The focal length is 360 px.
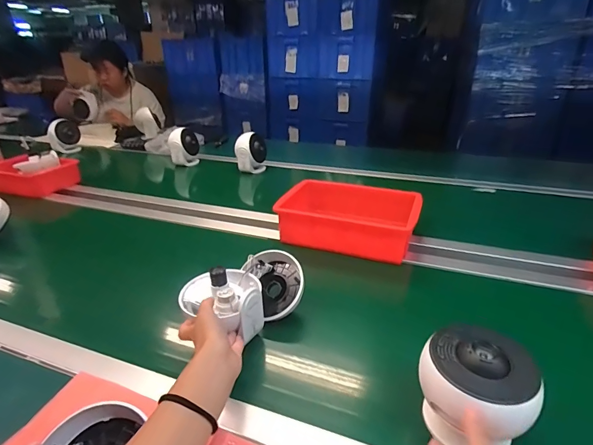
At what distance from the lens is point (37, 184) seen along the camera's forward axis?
1091mm

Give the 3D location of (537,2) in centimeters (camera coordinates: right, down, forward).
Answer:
(132.4, -120.9, 197.1)

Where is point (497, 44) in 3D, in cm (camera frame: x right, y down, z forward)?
(117.3, -103.8, 209.7)

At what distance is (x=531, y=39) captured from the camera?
2.083m

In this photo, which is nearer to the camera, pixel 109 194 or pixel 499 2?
pixel 109 194

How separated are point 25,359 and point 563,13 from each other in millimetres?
2728

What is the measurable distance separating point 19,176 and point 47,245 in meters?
0.257

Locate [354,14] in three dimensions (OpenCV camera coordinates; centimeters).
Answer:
(36.1, -129.2, 223.1)

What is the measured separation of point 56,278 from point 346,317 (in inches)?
32.00

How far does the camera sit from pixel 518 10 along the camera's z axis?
2003 mm

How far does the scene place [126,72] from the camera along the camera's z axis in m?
1.949

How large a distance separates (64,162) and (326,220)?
93.2cm

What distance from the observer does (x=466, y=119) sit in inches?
95.11

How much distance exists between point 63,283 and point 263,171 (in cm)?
71.0

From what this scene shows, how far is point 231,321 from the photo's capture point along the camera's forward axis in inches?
19.82

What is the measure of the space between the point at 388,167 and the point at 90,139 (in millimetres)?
1865

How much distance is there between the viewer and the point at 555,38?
6.755 feet

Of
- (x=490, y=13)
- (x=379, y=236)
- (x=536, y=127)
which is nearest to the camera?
(x=379, y=236)

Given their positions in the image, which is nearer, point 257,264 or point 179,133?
point 257,264

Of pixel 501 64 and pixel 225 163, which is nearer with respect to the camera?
pixel 225 163

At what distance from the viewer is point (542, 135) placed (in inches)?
92.41

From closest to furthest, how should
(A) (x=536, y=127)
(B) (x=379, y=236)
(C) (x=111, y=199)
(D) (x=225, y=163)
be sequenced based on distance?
(B) (x=379, y=236), (C) (x=111, y=199), (D) (x=225, y=163), (A) (x=536, y=127)

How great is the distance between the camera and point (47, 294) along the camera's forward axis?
976 mm
